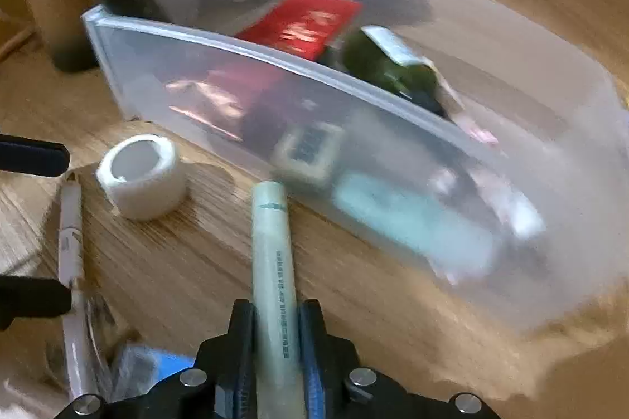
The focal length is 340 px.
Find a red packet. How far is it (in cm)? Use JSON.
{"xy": [304, 21], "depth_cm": 18.8}
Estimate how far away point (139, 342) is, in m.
0.12
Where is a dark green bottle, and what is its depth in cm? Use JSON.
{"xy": [376, 54], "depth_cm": 15.8}
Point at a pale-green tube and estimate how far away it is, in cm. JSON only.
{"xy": [279, 373], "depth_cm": 10.6}
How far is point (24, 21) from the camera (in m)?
0.30
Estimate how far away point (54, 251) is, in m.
0.15
